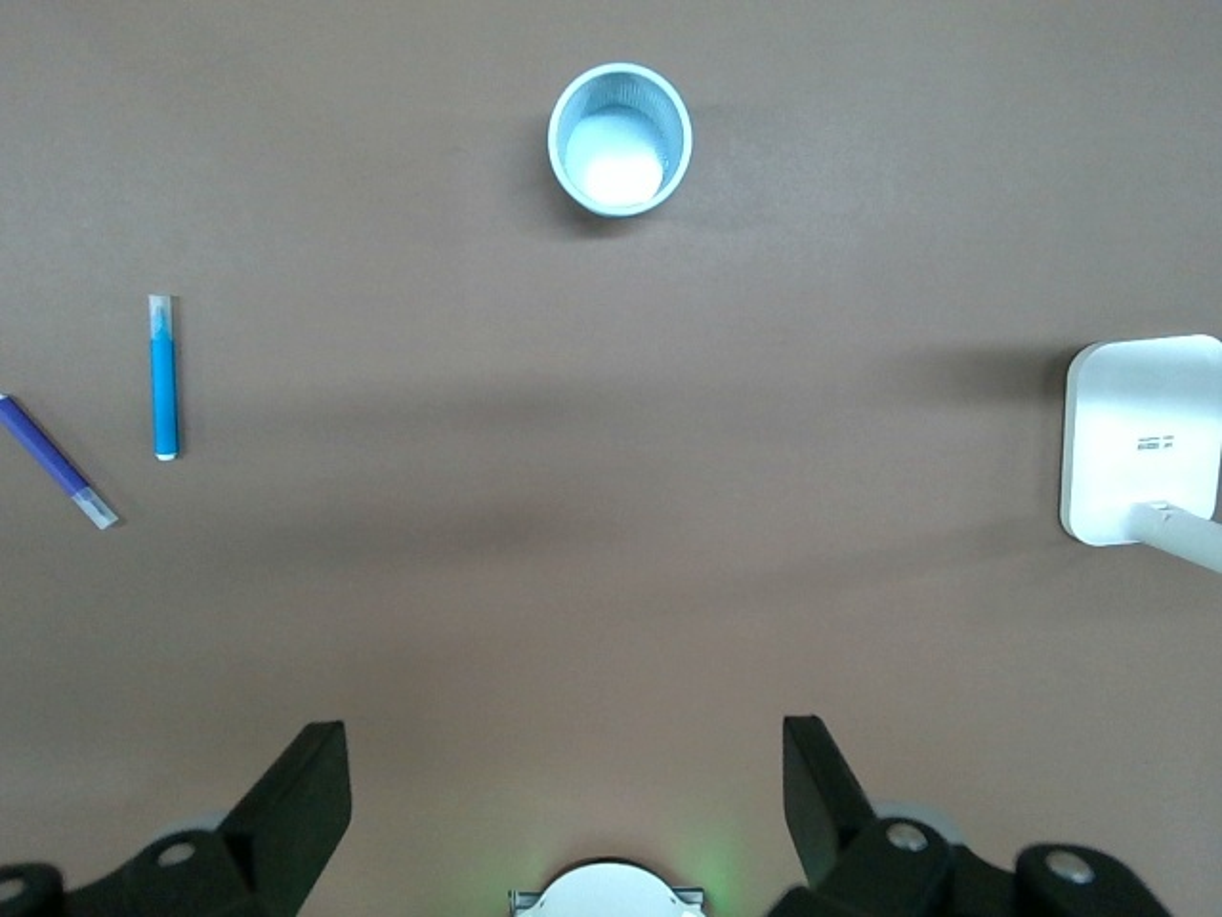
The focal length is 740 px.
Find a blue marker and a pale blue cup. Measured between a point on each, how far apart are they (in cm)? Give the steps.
Blue marker: at (163, 375), depth: about 57.5 cm
Pale blue cup: at (617, 136), depth: about 54.5 cm
Gap in the image plane: about 39.6 cm
Depth gap = 57.5 - 54.5 = 3.0 cm
Distance = sqrt(gap in the image plane^2 + depth gap^2) = sqrt(39.6^2 + 3.0^2) = 39.7 cm
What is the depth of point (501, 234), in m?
0.563
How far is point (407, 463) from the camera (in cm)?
60.6
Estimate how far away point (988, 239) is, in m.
0.565
